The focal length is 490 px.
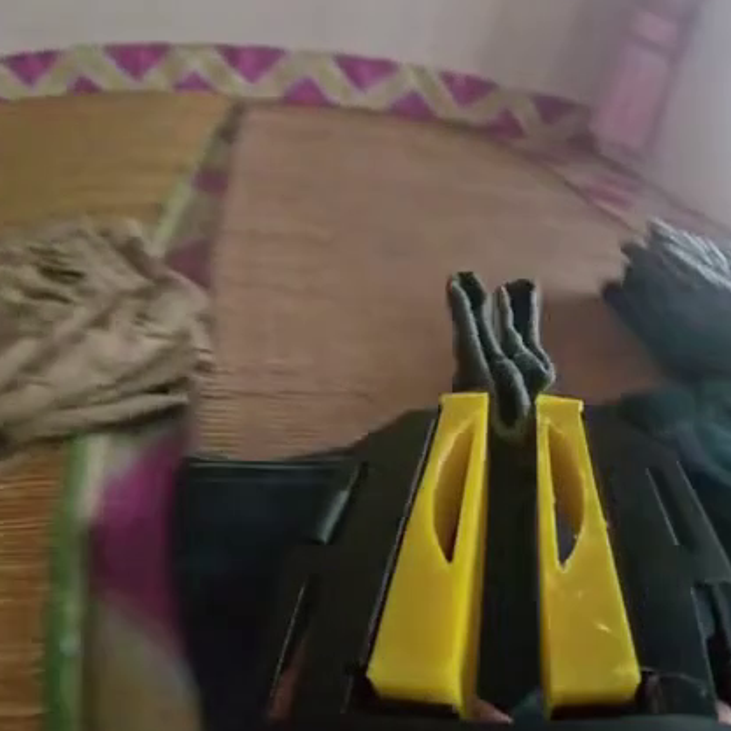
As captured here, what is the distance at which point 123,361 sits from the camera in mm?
422

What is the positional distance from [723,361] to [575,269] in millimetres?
360

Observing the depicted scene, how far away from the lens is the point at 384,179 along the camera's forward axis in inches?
42.56

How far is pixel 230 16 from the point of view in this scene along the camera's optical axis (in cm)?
152.8

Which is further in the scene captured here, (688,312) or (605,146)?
(605,146)

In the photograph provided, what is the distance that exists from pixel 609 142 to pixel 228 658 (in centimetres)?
225.5

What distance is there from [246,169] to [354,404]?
73.5 centimetres

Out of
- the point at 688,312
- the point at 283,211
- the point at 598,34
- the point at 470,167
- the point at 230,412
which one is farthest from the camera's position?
the point at 598,34

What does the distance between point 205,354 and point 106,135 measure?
3.300 feet

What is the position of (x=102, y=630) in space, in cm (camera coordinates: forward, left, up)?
(29.9, 19.4, -17.3)

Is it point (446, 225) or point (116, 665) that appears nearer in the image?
point (116, 665)

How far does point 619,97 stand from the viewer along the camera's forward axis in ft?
5.38

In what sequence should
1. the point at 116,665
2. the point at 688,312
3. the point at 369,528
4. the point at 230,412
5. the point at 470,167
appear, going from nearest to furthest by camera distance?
the point at 369,528, the point at 116,665, the point at 230,412, the point at 688,312, the point at 470,167

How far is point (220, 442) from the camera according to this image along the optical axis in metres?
0.42

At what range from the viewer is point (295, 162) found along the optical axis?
1092 mm

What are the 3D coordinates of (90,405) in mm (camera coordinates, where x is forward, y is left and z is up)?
(397, 235, -30)

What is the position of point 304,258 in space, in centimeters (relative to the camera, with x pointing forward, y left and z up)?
(71.3, 9.1, 15.1)

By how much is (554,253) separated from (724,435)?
21.39 inches

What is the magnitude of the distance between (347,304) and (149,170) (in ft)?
1.98

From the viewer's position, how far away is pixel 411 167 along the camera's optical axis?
1.19 m

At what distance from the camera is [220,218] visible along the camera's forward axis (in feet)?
2.60

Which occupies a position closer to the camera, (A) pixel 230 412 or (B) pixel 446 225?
(A) pixel 230 412

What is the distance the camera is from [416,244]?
813 millimetres
